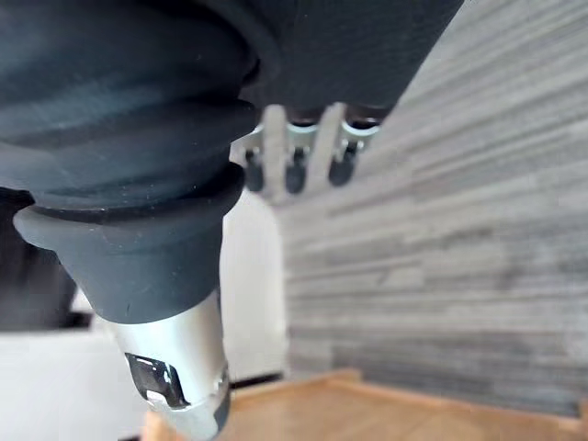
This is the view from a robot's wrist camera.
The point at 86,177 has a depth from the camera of 4.0 cm.
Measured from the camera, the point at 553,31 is 44.7 cm away.
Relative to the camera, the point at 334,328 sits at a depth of 66.6 cm.
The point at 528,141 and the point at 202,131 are 59.6 cm apart.
